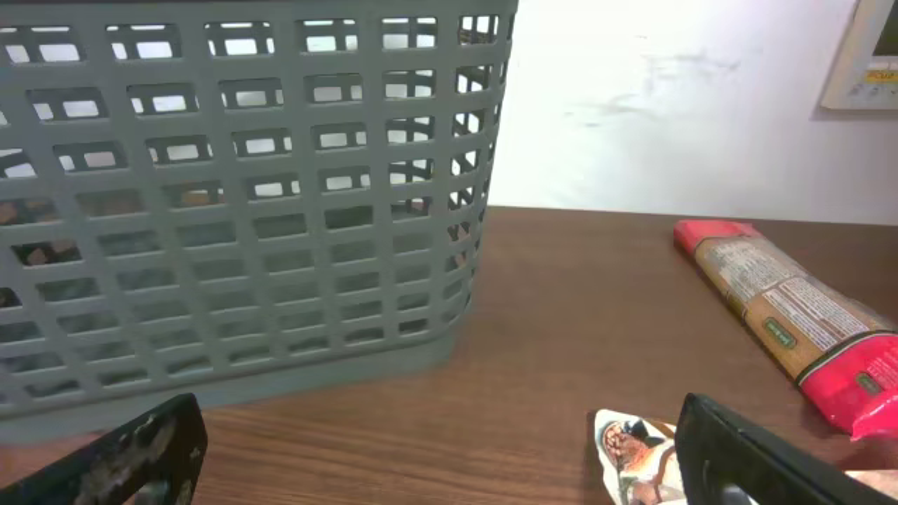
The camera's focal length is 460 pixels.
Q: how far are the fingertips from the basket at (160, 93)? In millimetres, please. ~184 millimetres
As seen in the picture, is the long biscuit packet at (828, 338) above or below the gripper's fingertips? above
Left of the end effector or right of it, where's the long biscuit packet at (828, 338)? right
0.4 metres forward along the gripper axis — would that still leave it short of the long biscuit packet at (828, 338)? no
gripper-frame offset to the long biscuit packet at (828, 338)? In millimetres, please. 273 millimetres to the right, then 120 millimetres down, then 198 millimetres forward
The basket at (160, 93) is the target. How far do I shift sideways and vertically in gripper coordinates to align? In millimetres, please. 121 millimetres to the left, then 53 millimetres up
